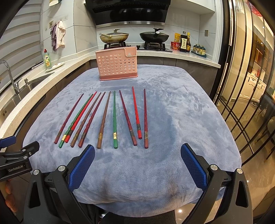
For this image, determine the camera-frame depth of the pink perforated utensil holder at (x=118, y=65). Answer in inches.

17.0 inches

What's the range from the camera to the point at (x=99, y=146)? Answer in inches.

8.1 inches

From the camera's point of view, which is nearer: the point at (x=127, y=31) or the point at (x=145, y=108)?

the point at (x=145, y=108)

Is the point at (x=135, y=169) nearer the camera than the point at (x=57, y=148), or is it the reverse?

the point at (x=135, y=169)

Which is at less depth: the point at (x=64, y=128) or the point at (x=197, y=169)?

the point at (x=197, y=169)

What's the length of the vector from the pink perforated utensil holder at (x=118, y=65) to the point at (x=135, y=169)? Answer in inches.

16.5 inches

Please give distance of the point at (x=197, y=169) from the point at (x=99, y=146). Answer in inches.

7.5 inches

